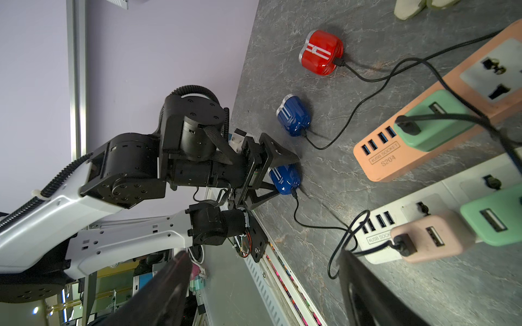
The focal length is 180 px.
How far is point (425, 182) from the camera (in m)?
0.196
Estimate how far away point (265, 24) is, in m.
0.479
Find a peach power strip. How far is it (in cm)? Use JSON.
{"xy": [474, 85], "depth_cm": 15.1}
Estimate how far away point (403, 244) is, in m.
0.138
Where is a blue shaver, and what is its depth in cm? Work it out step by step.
Pixel: (292, 114)
Edges: (282, 101), (303, 128)
Apparent size = √((303 - 282)² + (128 - 101)²) = 34 px
True size ≈ 6.4 cm
Depth = focal length · true size / apparent size = 180 · 6.4 / 34 = 33.9 cm
